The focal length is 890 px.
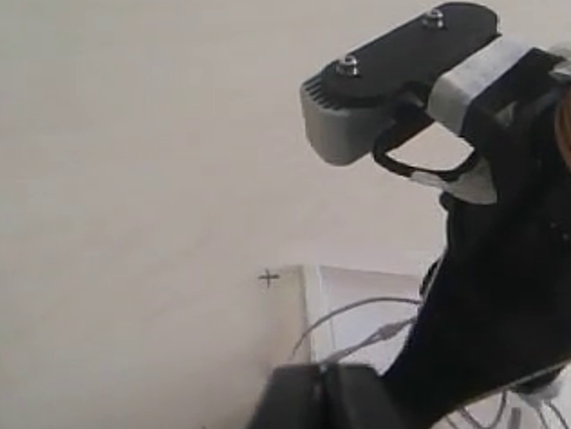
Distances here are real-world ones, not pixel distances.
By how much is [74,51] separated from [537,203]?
28.6 cm

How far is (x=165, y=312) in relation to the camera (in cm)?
37.4

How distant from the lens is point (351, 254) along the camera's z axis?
16.70 inches

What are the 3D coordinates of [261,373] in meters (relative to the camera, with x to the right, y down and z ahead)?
(-0.010, 0.066, 0.370)

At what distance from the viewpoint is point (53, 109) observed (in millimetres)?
425

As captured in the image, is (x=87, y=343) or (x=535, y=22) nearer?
(x=87, y=343)

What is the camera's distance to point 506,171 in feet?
0.824

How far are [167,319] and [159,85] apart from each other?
0.139 metres

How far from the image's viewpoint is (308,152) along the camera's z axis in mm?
458

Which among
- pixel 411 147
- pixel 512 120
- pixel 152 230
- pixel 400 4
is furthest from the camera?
pixel 400 4

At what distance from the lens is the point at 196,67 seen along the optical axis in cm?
47.4

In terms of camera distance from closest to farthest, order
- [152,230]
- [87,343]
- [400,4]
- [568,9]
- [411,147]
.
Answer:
[87,343]
[152,230]
[411,147]
[400,4]
[568,9]

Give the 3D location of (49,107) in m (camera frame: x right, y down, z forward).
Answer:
(-0.112, -0.051, 0.425)

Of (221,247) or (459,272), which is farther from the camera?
(221,247)

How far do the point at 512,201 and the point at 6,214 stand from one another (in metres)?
0.224

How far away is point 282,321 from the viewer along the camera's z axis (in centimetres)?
38.8

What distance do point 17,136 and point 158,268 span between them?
0.301 feet

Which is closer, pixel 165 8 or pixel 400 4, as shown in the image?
pixel 165 8

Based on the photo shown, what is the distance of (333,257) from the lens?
0.419 metres

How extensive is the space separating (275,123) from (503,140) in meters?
0.226

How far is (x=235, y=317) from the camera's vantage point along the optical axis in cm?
38.3

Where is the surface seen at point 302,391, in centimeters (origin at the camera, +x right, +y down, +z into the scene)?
(0.2, 2.1, 10.6)

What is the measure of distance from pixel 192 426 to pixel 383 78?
15.5 centimetres
